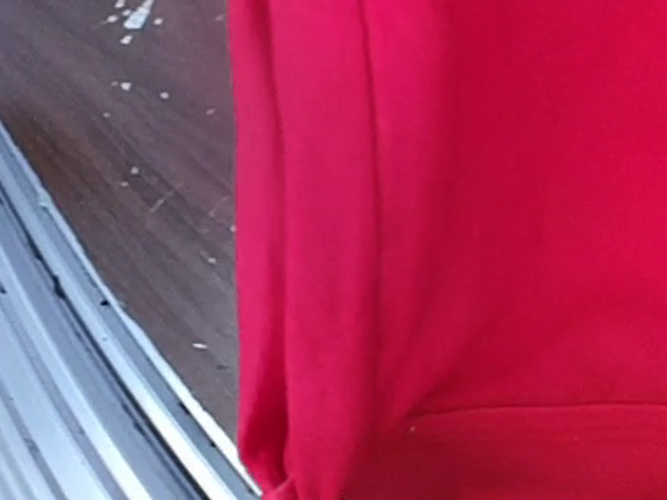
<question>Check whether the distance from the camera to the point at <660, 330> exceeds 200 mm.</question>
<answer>No</answer>
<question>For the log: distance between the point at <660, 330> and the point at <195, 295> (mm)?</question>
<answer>~133 mm</answer>
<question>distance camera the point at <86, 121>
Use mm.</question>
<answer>~223 mm</answer>
